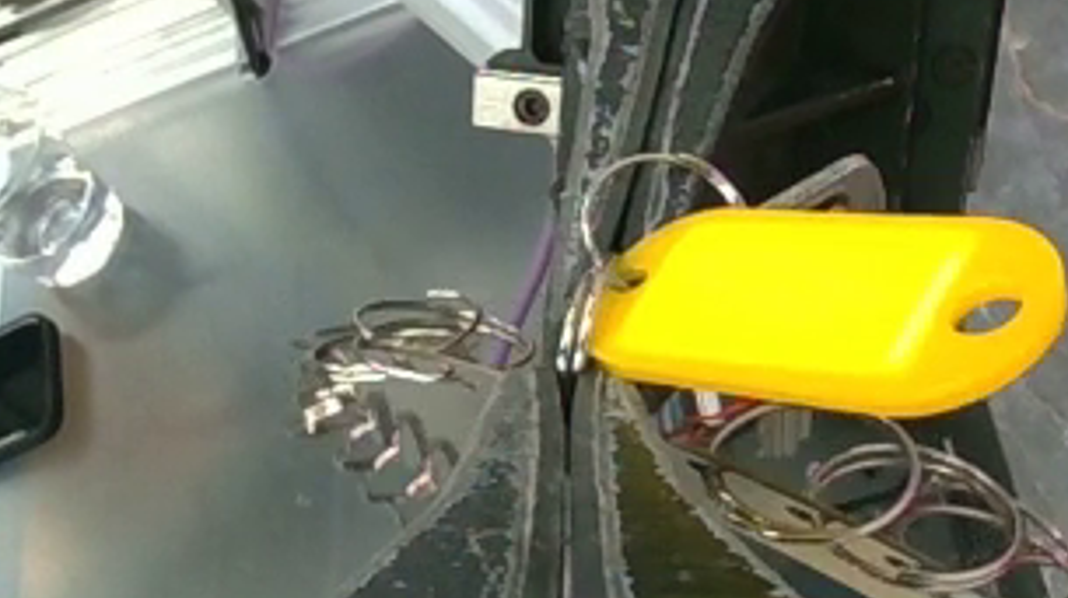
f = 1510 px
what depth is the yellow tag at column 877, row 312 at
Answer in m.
0.126 m
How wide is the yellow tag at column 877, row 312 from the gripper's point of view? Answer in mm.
17 mm
